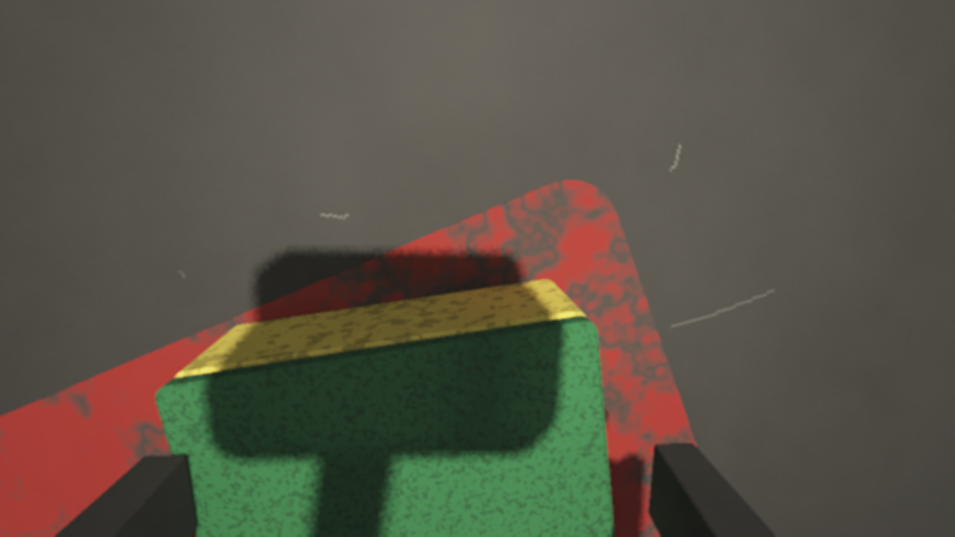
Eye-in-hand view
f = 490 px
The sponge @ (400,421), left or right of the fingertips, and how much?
0.5 centimetres to the left
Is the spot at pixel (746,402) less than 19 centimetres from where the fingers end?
yes
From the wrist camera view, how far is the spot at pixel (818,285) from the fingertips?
13.1 centimetres
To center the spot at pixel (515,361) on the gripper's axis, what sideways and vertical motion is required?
1.9 centimetres to the right, 2.6 centimetres up
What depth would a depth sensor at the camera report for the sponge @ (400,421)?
10.4 centimetres
